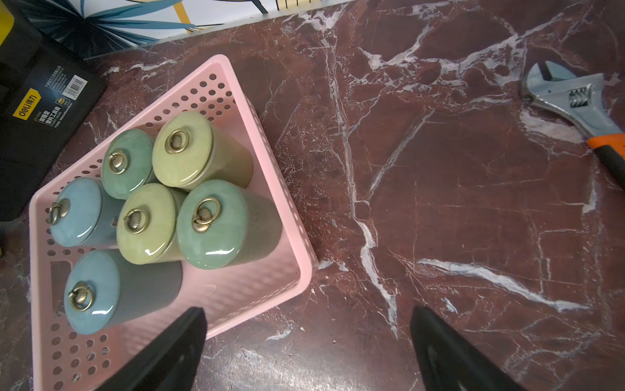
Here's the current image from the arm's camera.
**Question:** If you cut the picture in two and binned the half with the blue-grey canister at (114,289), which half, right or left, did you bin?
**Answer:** left

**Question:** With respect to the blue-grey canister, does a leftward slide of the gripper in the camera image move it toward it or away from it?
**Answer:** toward it

